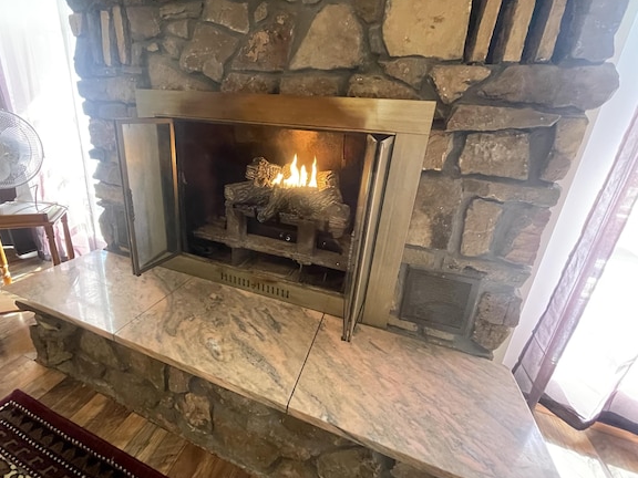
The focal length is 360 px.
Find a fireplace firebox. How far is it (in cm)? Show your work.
Position in the image: (277, 194)
Opposite edges: (122, 169), (410, 214)
Span in pixels = sqrt((410 - 122)**2 + (214 - 169)**2) = 291 px
Real span ~ 107.2 cm
Depth = focal length * real span / span in pixels = 360 * 107.2 / 291 = 132.6 cm
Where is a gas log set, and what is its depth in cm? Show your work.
Position in the image: (285, 215)
Opposite edges: (196, 229), (349, 222)
Span in pixels = sqrt((349 - 196)**2 + (229 - 222)**2) = 153 px
Real span ~ 57.1 cm
Depth = focal length * real span / span in pixels = 360 * 57.1 / 153 = 134.4 cm
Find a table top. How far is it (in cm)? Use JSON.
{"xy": [7, 216], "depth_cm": 152.2}
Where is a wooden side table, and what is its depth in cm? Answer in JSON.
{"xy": [6, 221], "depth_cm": 152.6}
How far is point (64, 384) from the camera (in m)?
1.408
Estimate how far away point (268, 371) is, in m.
1.086
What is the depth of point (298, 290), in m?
1.333
